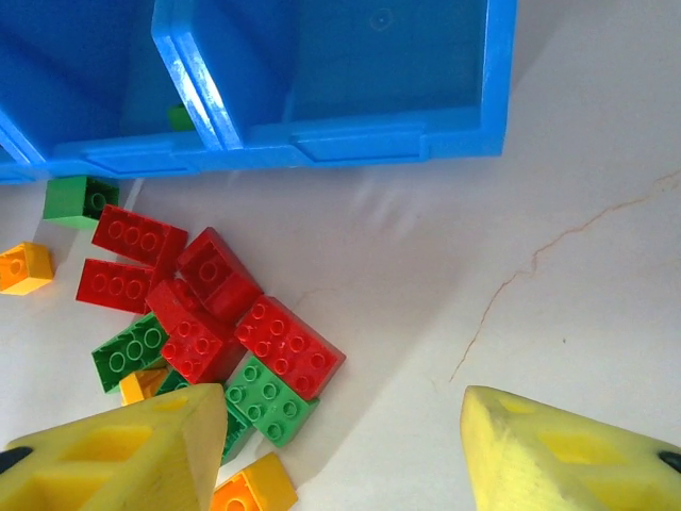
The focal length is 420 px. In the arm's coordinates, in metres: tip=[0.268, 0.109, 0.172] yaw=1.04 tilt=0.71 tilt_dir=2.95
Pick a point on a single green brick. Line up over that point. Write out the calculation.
Single green brick: pixel (80, 200)
Spot straight below the gripper: (418, 365)
Offset right in the image ≈ -0.236 m
Offset up in the image ≈ 0.112 m
Image right, in the arm's axes = (cos(yaw), sin(yaw)) = (cos(1.04), sin(1.04)) = (0.506, 0.862)
Image up, in the arm's axes = (-sin(yaw), cos(yaw)) = (-0.862, 0.506)
Move = offset right × image right + offset up × image up = -0.236 × (0.506, 0.862) + 0.112 × (-0.862, 0.506) = (-0.216, -0.147) m
Goal = tip + move = (0.268, 0.109) + (-0.216, -0.147) = (0.052, -0.038) m
Distance to move = √((-0.216)² + (-0.147)²) = 0.261 m
Lined up before moving (within 0.02 m)? 0.261 ≥ 0.02, so no
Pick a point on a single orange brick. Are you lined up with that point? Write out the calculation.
Single orange brick: pixel (23, 266)
Spot straight below the gripper: (418, 365)
Offset right in the image ≈ -0.300 m
Offset up in the image ≈ 0.069 m
Image right, in the arm's axes = (cos(yaw), sin(yaw)) = (cos(1.04), sin(1.04)) = (0.506, 0.862)
Image up, in the arm's axes = (-sin(yaw), cos(yaw)) = (-0.862, 0.506)
Move = offset right × image right + offset up × image up = -0.300 × (0.506, 0.862) + 0.069 × (-0.862, 0.506) = (-0.211, -0.224) m
Goal = tip + move = (0.268, 0.109) + (-0.211, -0.224) = (0.057, -0.115) m
Distance to move = √((-0.211)² + (-0.224)²) = 0.308 m
Lined up (within 0.02 m)? 0.308 ≥ 0.02, so no
